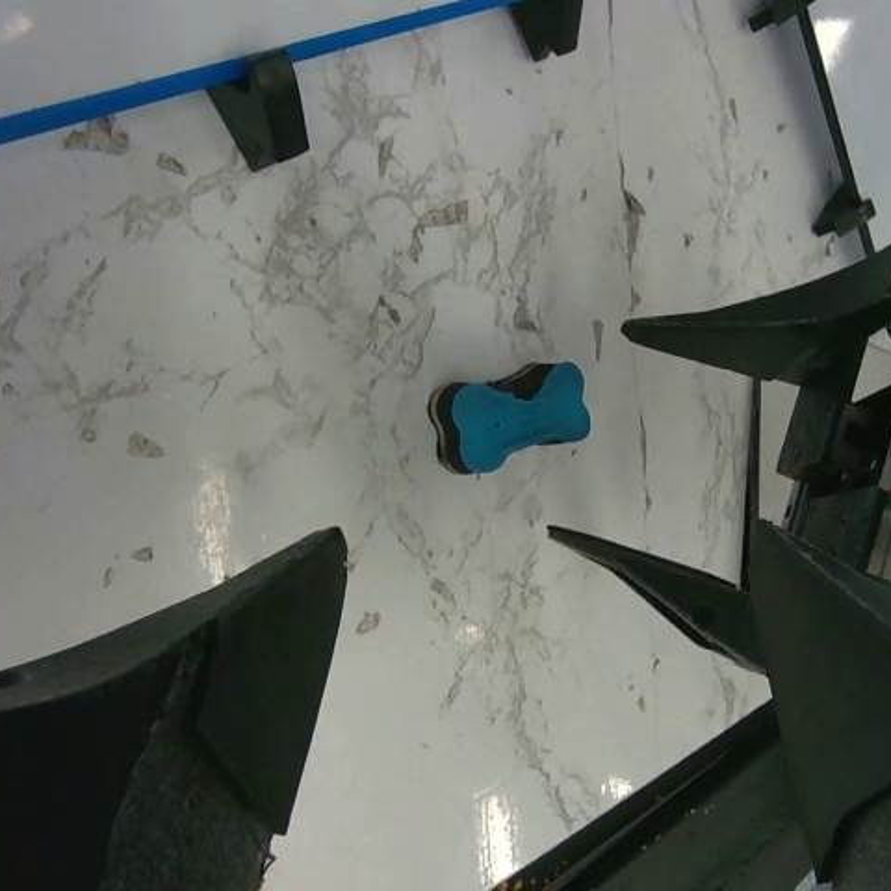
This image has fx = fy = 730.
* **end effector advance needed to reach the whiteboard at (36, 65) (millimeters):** 134
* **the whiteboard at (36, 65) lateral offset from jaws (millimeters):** 145 left
